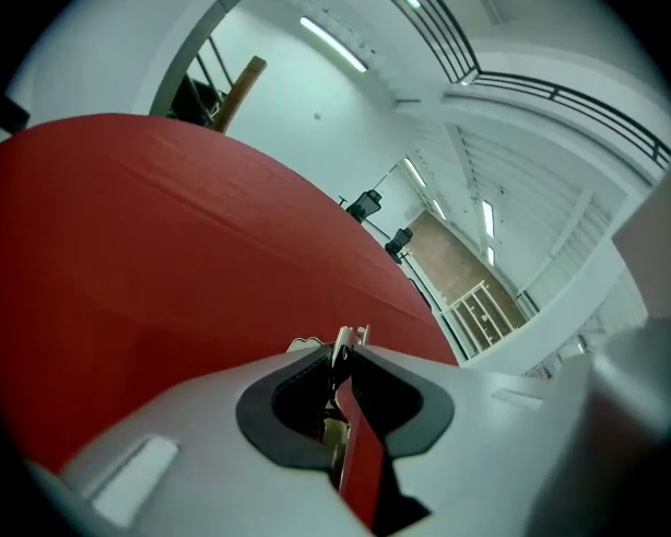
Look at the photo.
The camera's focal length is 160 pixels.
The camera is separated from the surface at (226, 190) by 184 millimeters.
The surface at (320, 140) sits 2554 millimeters from the camera.
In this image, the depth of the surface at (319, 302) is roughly 170 millimeters.
